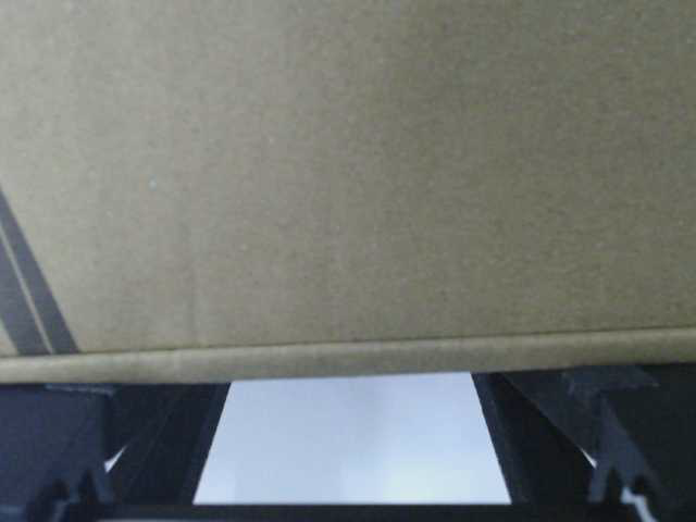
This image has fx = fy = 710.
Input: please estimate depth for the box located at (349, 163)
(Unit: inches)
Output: 3.3 inches, roughly.
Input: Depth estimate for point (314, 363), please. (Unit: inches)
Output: Its depth is about 3.6 inches.
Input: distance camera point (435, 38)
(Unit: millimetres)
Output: I'd estimate 77 millimetres.
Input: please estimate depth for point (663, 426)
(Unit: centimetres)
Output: Estimated at 8.2 centimetres.
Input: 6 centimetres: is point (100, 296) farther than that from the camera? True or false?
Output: true
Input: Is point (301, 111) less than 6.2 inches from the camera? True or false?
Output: true
